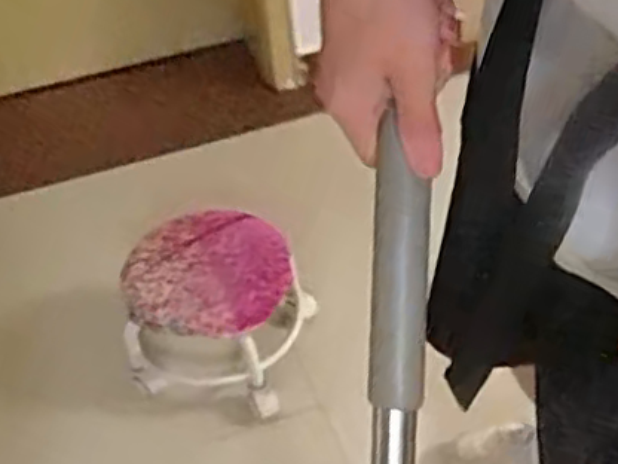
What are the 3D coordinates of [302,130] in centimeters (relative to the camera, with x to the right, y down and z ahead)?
(-1.5, -22.5, 193.6)

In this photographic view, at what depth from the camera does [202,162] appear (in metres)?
1.928

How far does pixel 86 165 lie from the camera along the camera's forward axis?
2112 mm

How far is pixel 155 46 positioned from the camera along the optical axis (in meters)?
2.084

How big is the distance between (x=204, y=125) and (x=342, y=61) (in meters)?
1.675

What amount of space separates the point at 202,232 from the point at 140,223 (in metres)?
0.521

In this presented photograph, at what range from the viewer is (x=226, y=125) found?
2.065m

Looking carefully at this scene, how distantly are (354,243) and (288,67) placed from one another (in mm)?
491

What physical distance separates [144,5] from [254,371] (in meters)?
1.011

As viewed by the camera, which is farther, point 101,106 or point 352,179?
point 101,106

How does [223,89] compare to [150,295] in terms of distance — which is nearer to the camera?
[150,295]

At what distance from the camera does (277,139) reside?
194.2 cm

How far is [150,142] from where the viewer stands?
220.6cm

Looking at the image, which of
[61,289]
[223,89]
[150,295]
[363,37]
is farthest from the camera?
[223,89]

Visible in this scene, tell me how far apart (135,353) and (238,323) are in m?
0.207

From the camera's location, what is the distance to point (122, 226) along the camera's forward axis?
1887 millimetres

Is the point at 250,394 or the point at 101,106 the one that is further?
the point at 101,106

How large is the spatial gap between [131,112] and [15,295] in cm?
57.6

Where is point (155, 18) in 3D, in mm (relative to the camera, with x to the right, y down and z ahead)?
(-358, -497, 2047)

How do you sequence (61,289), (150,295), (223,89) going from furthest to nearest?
(223,89)
(61,289)
(150,295)

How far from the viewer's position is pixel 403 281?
47.2 centimetres

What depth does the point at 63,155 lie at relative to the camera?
207.4 cm

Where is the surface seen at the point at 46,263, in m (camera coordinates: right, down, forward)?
(-0.542, 0.066, 1.821)
